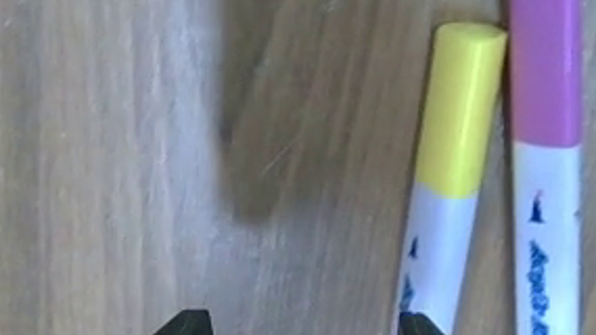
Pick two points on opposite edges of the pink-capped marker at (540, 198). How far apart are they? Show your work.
Actual size ≈ 1.2 cm
Endpoints: (515, 198), (580, 198)
Size in pixels = 580 - 515 = 65 px
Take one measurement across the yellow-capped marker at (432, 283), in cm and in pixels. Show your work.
Actual size ≈ 1.3 cm
Endpoints: (399, 278), (461, 288)
Size in pixels = √((461 - 399)² + (288 - 278)²) = 63 px
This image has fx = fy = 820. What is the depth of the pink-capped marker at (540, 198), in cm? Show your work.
Distance = focal length × actual size / size in pixels = 820 × 1.2 / 65 = 15.1 cm
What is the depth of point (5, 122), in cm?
16.2
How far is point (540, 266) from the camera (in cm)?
15.8
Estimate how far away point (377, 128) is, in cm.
15.9
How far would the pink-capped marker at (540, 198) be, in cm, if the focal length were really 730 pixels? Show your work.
Distance = focal length × actual size / size in pixels = 730 × 1.2 / 65 = 13.5 cm
